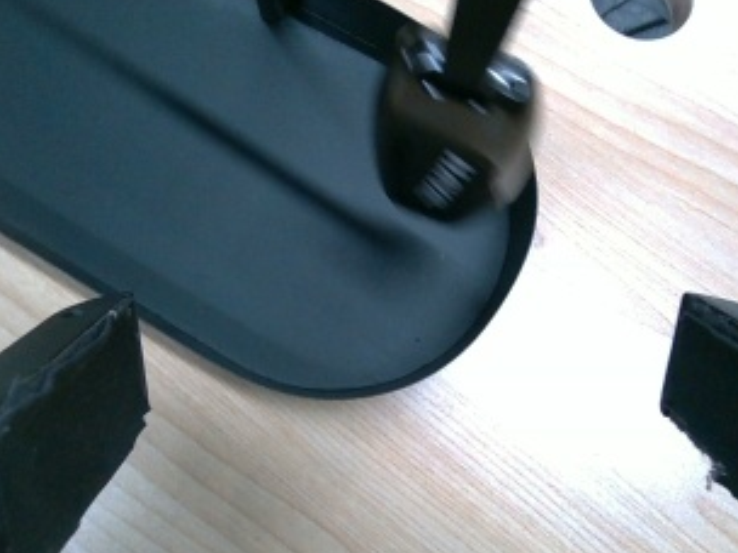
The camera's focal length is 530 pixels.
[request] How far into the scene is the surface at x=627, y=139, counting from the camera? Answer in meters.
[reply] 0.237 m
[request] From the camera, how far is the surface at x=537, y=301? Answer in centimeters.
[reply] 22.2 cm
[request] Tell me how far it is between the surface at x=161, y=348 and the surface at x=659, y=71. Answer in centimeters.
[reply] 25.1 cm
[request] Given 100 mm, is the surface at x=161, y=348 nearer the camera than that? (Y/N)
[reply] N
